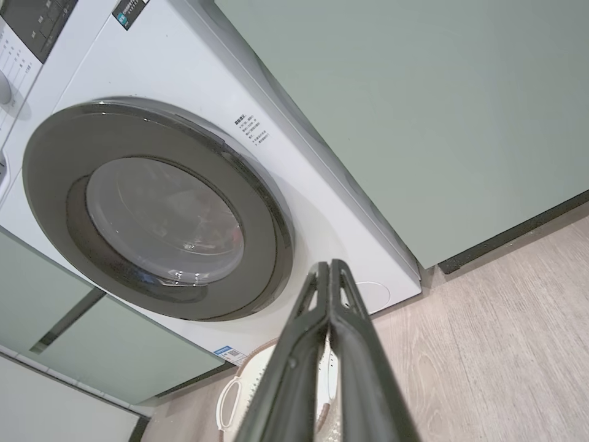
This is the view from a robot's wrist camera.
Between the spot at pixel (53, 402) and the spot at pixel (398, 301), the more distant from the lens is the spot at pixel (53, 402).
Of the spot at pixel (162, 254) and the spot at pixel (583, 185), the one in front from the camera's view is the spot at pixel (583, 185).
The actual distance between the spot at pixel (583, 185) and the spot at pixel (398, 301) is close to 41.3 cm.
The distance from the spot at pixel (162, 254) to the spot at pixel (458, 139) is 62.9 cm.
